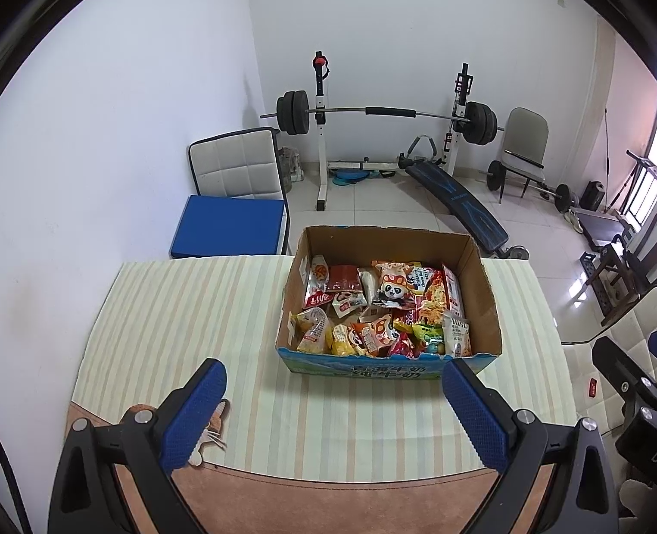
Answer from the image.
Please verify whether the lens is less than 2000 millimeters from pixel 247,78.
[A] Yes
[B] No
A
Quick one: how much further out is pixel 486,266 than pixel 534,335?
[A] 52 millimeters
[B] 112 millimeters
[C] 163 millimeters
[D] 76 millimeters
B
pixel 397,86 vs pixel 259,296, which is further away
[A] pixel 397,86
[B] pixel 259,296
A
Between pixel 294,79 and pixel 470,187, which is nearer the lens?
[A] pixel 470,187
[B] pixel 294,79
B
I want to know how far pixel 294,79 is from pixel 259,296.
[A] 1352 millimeters
[B] 2748 millimeters
[C] 1927 millimeters
[D] 949 millimeters
A
How distant is pixel 397,86 from pixel 247,78?
[A] 835 millimeters
[B] 419 millimeters
A
